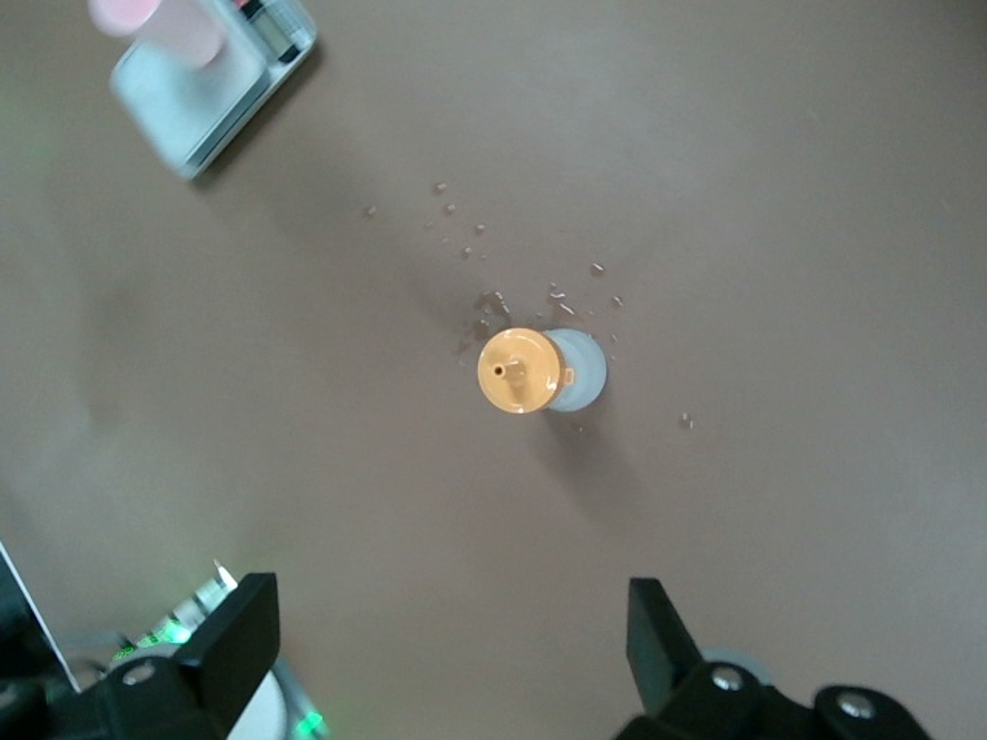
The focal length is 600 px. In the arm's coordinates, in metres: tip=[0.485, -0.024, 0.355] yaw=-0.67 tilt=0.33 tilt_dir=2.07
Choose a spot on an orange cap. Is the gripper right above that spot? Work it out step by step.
Orange cap: pixel (520, 370)
Where the gripper would land: (608, 444)
Gap right in the image ≈ -0.031 m
Gap up in the image ≈ 0.062 m
Image right, in the arm's axes = (cos(yaw), sin(yaw)) = (cos(-0.67), sin(-0.67)) = (0.784, -0.621)
Image up, in the arm's axes = (-sin(yaw), cos(yaw)) = (0.621, 0.784)
Move = gap right × image right + gap up × image up = -0.031 × (0.784, -0.621) + 0.062 × (0.621, 0.784) = (0.014, 0.068) m
Goal = tip + move = (0.485, -0.024) + (0.014, 0.068) = (0.499, 0.044) m
Distance to move = √(0.014² + 0.068²) = 0.069 m
Lined up (within 0.02 m)? 0.069 ≥ 0.02, so no
